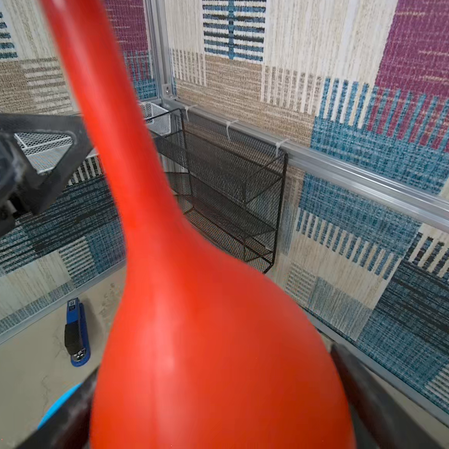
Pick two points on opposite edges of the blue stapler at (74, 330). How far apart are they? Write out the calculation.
Real span ≈ 14.6 cm
Opposite edges: (70, 300), (80, 366)
Span in the image = √((80 − 70)² + (366 − 300)²) = 67 px
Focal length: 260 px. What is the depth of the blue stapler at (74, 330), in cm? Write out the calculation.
Depth = focal length × real span ÷ span in the image = 260 × 14.6 ÷ 67 = 56.7 cm
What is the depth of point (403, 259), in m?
0.47
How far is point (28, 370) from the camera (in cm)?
54.5
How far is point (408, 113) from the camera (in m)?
0.36
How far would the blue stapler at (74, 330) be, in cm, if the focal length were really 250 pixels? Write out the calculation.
Depth = focal length × real span ÷ span in the image = 250 × 14.6 ÷ 67 = 54.5 cm
